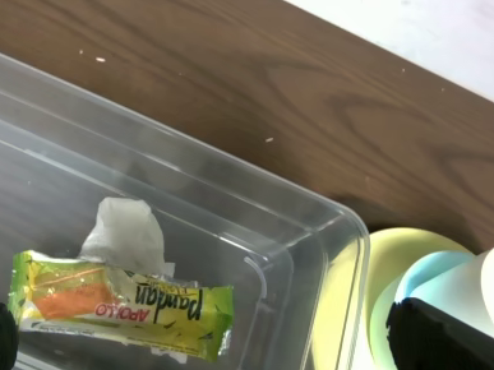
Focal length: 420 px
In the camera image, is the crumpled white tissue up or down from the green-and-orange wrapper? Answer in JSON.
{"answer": "up"}
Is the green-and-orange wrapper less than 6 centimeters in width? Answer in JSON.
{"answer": true}
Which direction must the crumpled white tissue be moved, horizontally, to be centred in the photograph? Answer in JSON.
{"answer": "right"}
